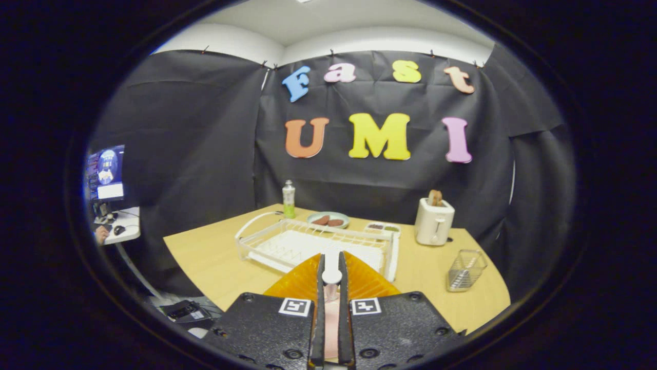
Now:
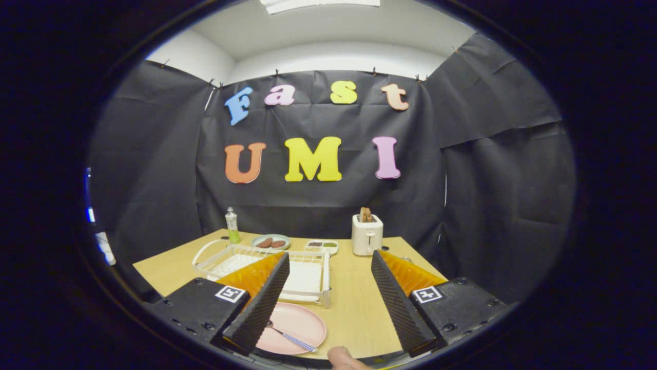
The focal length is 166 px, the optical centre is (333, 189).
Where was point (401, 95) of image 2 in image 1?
[465, 79]
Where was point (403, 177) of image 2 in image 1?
[474, 163]
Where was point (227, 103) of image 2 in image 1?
[284, 81]
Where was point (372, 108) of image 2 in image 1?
[438, 89]
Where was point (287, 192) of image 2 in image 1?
[351, 169]
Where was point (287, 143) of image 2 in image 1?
[352, 118]
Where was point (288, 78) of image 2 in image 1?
[345, 57]
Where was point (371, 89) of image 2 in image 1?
[434, 70]
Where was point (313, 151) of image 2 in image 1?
[380, 127]
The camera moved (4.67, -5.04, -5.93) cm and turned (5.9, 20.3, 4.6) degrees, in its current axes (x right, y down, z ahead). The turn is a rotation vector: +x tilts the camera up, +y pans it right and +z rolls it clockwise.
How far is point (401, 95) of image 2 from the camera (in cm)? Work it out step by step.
In image 1: (465, 79)
Lens distortion: too large to triangulate
Estimated depth ≈ 98.9 cm
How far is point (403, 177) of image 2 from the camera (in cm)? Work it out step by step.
In image 1: (474, 163)
Lens distortion: too large to triangulate
Estimated depth ≈ 100.4 cm
